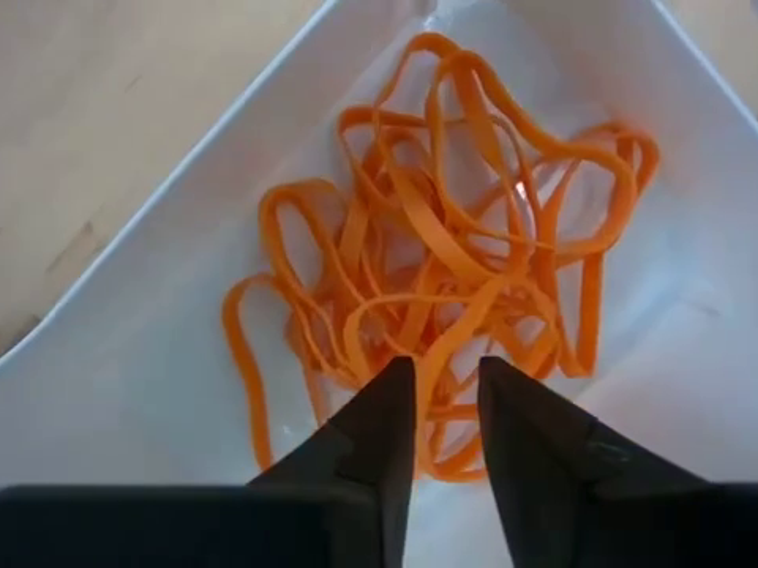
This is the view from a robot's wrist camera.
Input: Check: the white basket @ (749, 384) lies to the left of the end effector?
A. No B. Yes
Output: A
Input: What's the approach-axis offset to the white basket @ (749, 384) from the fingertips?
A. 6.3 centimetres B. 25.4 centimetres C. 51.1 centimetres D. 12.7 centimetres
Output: A
